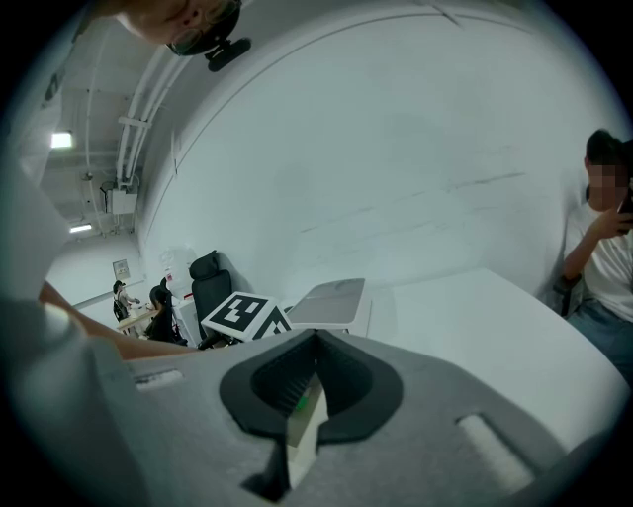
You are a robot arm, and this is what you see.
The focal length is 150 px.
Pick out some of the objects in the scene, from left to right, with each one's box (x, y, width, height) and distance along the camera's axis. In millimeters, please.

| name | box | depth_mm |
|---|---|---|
| black office chair | [190, 251, 42, 98] | 873 |
| black white marker cube | [201, 292, 91, 49] | 148 |

